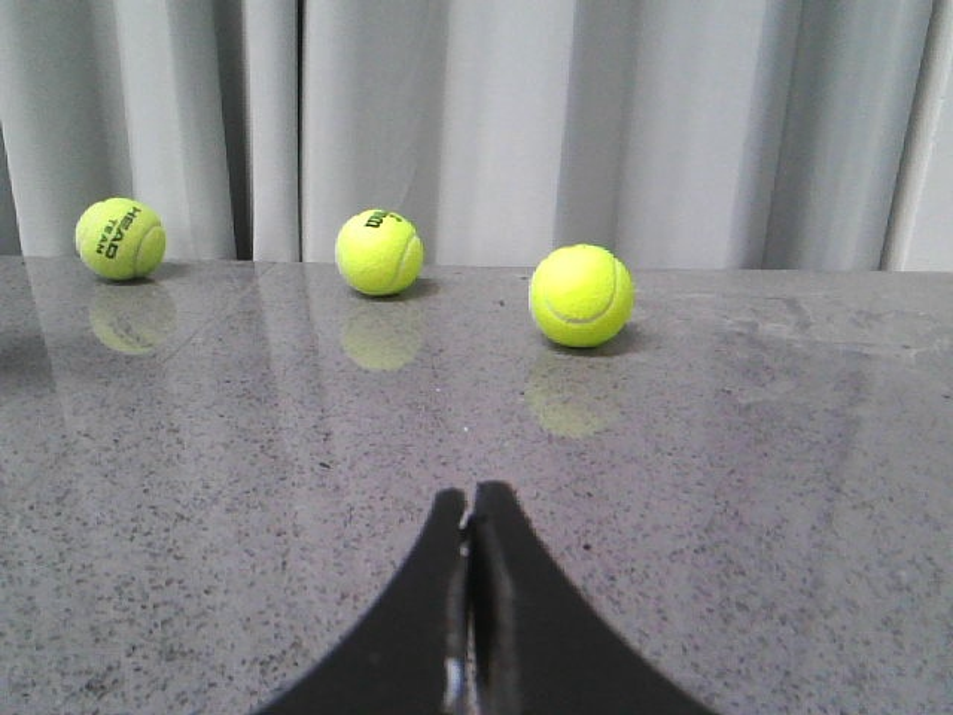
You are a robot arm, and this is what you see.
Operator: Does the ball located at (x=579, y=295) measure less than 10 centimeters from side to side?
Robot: Yep
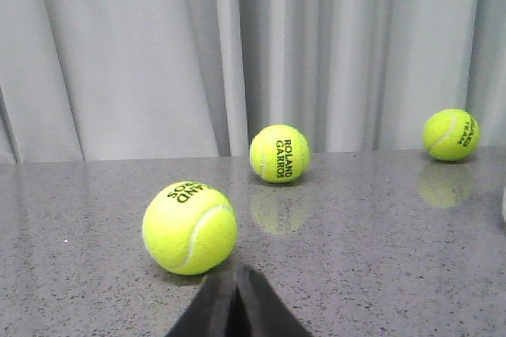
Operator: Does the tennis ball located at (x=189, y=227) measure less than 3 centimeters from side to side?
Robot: Nope
